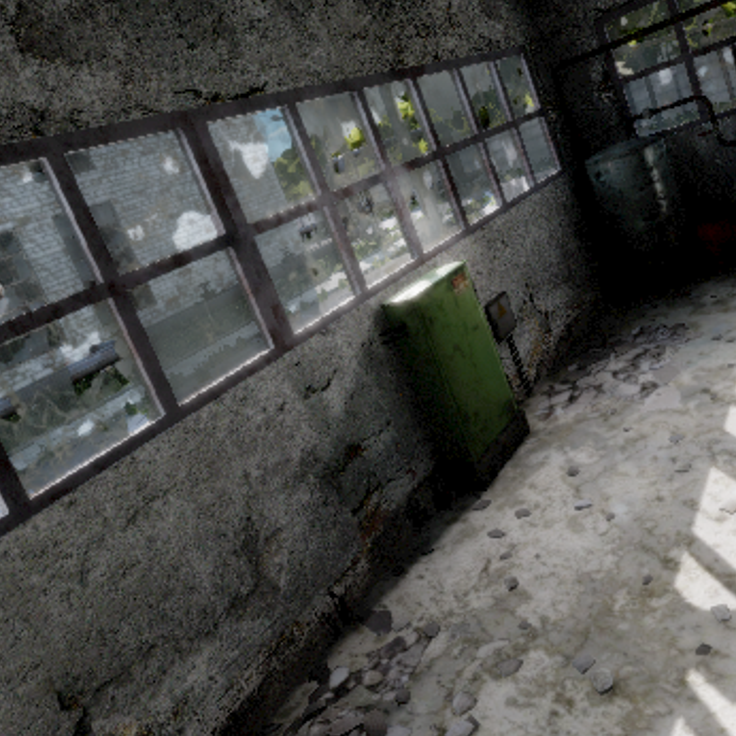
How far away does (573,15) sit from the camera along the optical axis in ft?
39.0

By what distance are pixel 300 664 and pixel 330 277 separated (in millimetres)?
25820

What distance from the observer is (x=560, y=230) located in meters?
11.8

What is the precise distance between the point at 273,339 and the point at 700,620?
4327 mm

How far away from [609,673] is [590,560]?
1328 millimetres

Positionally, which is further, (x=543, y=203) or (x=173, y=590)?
(x=543, y=203)

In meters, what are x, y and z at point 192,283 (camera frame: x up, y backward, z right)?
(4.35, -34.08, -8.57)

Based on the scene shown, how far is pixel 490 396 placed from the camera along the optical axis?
8.61 meters

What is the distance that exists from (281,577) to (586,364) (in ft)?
19.7

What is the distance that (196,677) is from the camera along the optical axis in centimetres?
586

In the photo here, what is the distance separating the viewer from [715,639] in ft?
16.6

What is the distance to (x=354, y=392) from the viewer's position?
24.5 feet

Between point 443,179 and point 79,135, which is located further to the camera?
point 443,179

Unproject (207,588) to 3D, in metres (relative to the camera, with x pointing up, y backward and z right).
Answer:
(-1.74, -5.98, -1.29)

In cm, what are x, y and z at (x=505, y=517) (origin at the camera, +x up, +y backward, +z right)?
(-157, -757, 151)

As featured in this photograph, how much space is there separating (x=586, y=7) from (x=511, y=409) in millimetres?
8069

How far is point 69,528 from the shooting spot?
519 centimetres

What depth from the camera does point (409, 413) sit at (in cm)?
814

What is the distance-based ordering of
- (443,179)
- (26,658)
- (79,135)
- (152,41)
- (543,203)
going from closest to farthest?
1. (26,658)
2. (79,135)
3. (152,41)
4. (443,179)
5. (543,203)

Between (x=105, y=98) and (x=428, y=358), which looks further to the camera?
(x=428, y=358)

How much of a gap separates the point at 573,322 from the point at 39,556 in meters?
9.15

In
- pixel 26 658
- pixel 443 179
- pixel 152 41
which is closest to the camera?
pixel 26 658

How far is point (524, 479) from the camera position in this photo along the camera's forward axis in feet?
26.7
